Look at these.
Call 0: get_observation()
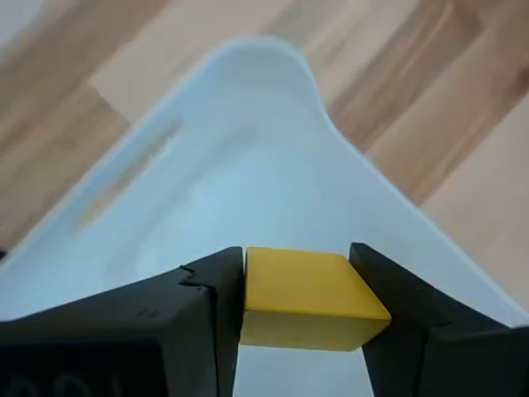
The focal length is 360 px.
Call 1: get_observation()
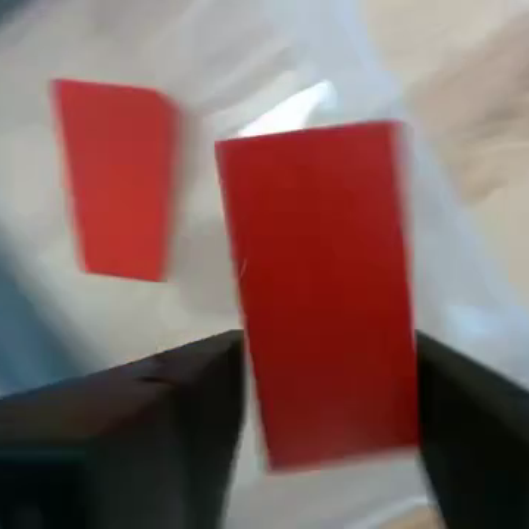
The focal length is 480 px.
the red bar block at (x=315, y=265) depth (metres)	0.08
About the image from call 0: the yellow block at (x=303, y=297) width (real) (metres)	0.03
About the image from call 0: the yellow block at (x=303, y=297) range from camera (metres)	0.08
